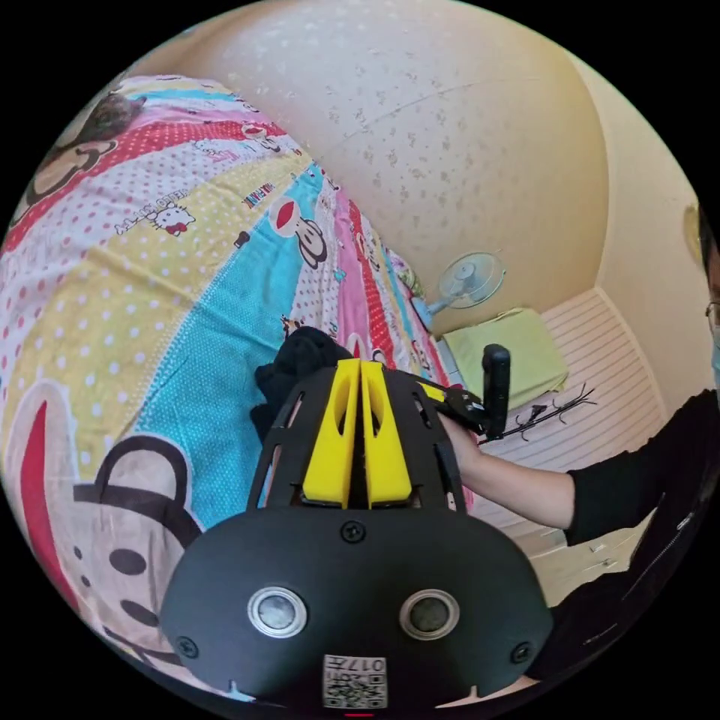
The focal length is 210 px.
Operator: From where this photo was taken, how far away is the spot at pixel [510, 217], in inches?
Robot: Depth: 51.5 inches.
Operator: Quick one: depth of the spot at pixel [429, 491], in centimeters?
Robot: Depth: 6.1 centimeters.
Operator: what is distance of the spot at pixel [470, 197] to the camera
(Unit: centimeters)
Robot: The camera is 120.3 centimeters from the spot at pixel [470, 197].
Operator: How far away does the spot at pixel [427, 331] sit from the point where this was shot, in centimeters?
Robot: Depth: 152.4 centimeters.
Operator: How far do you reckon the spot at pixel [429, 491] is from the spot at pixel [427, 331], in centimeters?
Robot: Around 156.1 centimeters, point to point.
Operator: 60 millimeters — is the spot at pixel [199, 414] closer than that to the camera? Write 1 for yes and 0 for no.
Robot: 0
